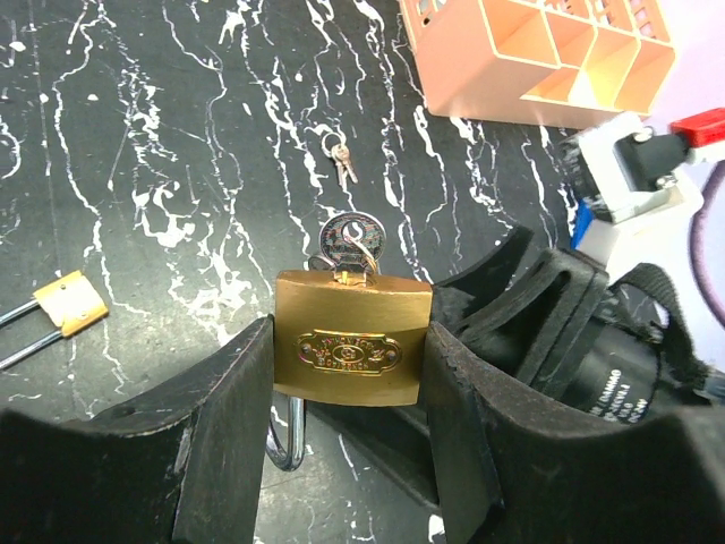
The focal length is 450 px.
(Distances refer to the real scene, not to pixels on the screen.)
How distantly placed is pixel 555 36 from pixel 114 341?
0.478 m

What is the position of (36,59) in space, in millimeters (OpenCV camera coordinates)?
(-199, -135, 275)

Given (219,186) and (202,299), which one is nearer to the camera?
(202,299)

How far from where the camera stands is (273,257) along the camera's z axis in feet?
1.037

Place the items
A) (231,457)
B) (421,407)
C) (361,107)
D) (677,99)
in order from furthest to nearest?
(677,99) → (361,107) → (421,407) → (231,457)

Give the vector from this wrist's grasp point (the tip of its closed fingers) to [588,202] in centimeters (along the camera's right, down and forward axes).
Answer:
(10.4, -5.1, 4.3)

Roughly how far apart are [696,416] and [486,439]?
4.6cm

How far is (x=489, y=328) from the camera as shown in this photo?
5.75 inches

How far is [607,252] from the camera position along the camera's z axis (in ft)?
0.595

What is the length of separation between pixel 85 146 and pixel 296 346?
0.228 metres

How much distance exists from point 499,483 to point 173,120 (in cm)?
31.2

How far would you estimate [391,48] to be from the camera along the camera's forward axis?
0.424m

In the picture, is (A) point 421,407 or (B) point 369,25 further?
(B) point 369,25

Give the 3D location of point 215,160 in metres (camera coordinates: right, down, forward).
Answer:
(-0.098, -0.081, 0.314)

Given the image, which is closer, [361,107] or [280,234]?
[280,234]

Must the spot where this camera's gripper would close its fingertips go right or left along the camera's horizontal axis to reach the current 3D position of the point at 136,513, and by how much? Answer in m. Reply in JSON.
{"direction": "left", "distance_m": 0.028}

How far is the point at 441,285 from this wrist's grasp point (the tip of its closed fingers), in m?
0.120

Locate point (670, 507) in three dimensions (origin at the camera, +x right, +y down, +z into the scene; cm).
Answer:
(2.7, 2.0, 3.7)

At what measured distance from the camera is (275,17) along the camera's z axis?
0.369m

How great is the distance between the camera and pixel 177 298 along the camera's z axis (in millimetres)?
279

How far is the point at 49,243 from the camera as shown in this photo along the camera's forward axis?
0.833 feet

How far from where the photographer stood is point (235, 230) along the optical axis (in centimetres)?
30.8

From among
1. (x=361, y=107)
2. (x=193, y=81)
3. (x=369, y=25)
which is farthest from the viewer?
(x=369, y=25)

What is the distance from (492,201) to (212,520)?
0.408m

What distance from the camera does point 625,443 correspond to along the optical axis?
0.042 metres

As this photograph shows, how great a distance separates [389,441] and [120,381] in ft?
0.557

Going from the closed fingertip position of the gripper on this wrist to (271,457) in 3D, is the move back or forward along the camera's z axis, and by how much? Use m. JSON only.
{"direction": "forward", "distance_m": 0.126}
